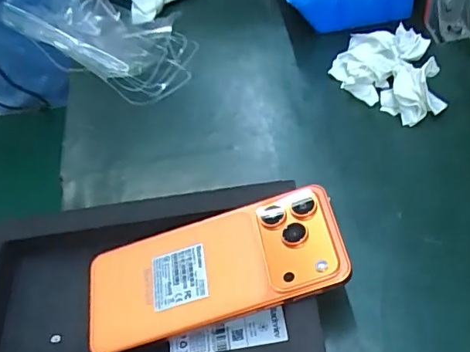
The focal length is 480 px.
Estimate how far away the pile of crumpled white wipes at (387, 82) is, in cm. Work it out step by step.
Opposite edges: (340, 53), (443, 111)
Actual size ≈ 10.7 cm
Size in the image = √((443 - 340)² + (111 - 53)²) = 118 px
Distance from the camera = focal length × actual size / size in the image = 480 × 10.7 / 118 = 43.5 cm
